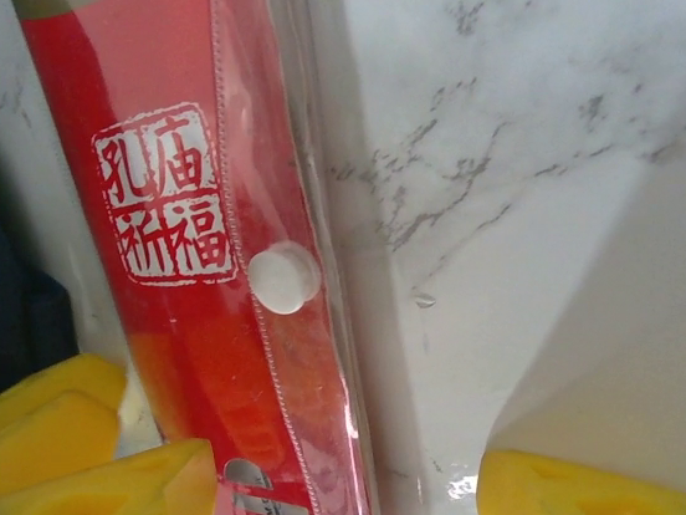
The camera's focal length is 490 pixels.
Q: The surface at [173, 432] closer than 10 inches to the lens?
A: yep
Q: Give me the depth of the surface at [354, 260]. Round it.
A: ~4 inches
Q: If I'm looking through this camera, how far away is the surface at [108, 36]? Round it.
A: ~4 inches
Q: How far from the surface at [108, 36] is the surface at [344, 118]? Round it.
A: ~2 inches
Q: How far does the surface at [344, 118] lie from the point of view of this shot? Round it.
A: ~3 inches
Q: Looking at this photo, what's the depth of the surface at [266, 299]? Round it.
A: ~4 inches
